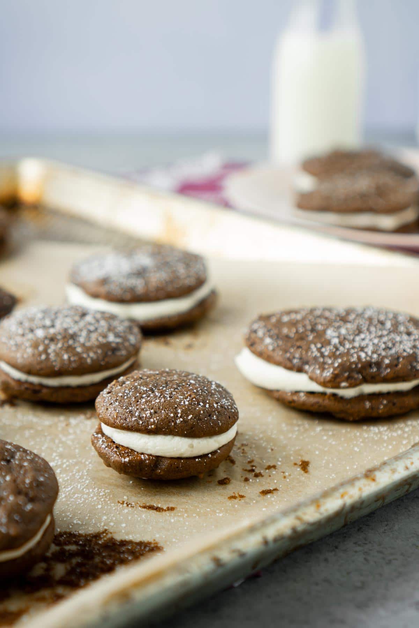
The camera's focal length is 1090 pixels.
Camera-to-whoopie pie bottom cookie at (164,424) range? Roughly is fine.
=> Depth: 41 cm.
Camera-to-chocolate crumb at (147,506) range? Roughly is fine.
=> Depth: 41 cm.
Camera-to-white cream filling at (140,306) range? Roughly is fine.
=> Depth: 54 cm.
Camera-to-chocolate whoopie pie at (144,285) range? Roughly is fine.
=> Depth: 54 cm.
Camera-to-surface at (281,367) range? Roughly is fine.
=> Depth: 46 cm.
